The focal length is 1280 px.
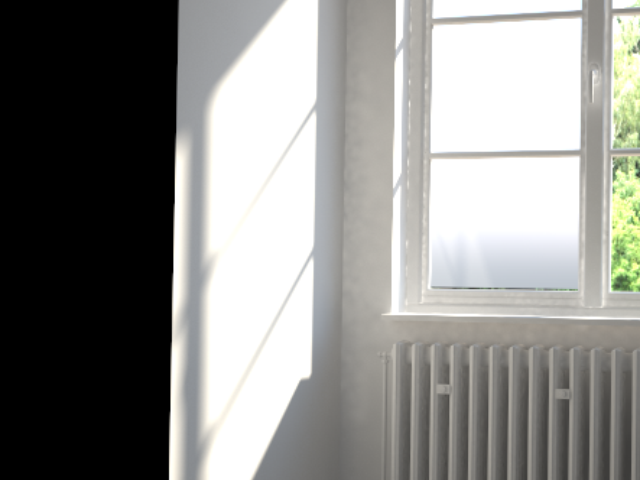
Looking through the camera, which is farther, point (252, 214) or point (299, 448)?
point (299, 448)

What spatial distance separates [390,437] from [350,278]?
0.55 meters

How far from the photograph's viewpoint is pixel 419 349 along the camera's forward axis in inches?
159

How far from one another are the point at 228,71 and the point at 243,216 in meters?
0.40

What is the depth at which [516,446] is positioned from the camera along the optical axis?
392cm

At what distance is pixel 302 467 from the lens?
4.01m

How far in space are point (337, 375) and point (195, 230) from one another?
43.3 inches

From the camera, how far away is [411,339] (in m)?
4.21

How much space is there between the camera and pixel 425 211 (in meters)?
4.39

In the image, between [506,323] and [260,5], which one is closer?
[260,5]

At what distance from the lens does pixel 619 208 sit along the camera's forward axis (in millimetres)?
12055

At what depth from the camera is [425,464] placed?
4.11 metres

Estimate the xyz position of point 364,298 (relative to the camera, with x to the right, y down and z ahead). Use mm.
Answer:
(150, 196, 4282)

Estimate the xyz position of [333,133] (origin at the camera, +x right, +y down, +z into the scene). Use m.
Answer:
(0.04, -0.35, 4.24)

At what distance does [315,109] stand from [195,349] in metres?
1.06

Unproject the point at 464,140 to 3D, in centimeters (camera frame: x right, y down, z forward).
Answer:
(50, -34, 437)

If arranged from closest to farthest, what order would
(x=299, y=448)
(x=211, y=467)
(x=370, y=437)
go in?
(x=211, y=467), (x=299, y=448), (x=370, y=437)

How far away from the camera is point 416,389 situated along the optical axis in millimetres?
4043

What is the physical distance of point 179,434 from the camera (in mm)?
3278

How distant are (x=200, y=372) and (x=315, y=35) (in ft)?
4.15

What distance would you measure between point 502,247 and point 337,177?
1.99 feet

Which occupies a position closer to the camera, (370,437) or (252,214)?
(252,214)

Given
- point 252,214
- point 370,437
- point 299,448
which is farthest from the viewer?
point 370,437
